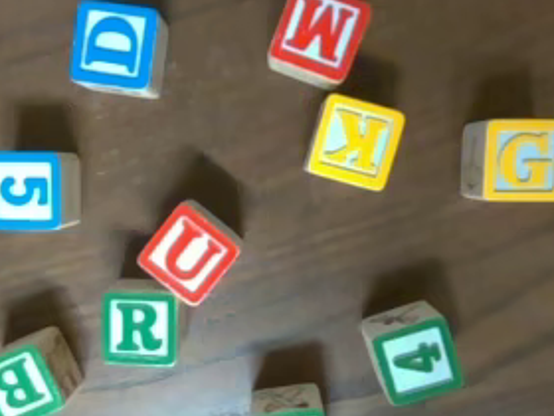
If the photo is rotated 90 degrees clockwise, which ends up farther left: the green-framed block at (408, 341) or the yellow block at (361, 127)?
[A] the yellow block
[B] the green-framed block
Answer: B
If you read the image row by row starting at the bottom edge, which of the yellow block at (361, 127) or the green-framed block at (408, 341) comes up first?
[A] the green-framed block
[B] the yellow block
Answer: A
